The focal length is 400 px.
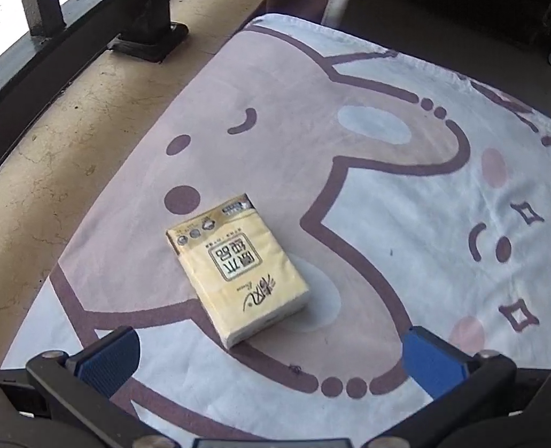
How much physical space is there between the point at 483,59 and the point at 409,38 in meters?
0.192

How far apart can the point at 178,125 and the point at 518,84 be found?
79.0cm

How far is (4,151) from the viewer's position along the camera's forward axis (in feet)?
0.830

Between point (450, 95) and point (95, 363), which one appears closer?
point (95, 363)

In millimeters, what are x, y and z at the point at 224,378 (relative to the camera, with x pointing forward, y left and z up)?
(206, 28, -85)

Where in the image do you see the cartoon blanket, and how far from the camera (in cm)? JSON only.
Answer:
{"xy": [513, 179], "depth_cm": 31.2}

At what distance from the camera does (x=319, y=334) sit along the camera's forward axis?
0.223m

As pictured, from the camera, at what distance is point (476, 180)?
0.996ft

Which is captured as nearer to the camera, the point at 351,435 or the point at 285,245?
the point at 351,435

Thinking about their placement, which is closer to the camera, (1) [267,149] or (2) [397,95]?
(1) [267,149]

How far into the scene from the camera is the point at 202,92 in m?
0.333

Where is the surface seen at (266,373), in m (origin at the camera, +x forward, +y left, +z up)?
(0.209, 0.005, -0.082)

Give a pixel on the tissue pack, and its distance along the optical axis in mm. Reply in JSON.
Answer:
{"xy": [238, 275], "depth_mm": 212}

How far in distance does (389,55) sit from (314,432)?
35.6 cm

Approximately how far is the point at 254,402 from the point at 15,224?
0.258 metres

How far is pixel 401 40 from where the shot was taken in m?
0.727

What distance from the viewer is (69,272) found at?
23.6 centimetres

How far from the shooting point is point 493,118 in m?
0.344

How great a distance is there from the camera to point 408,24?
0.773 metres
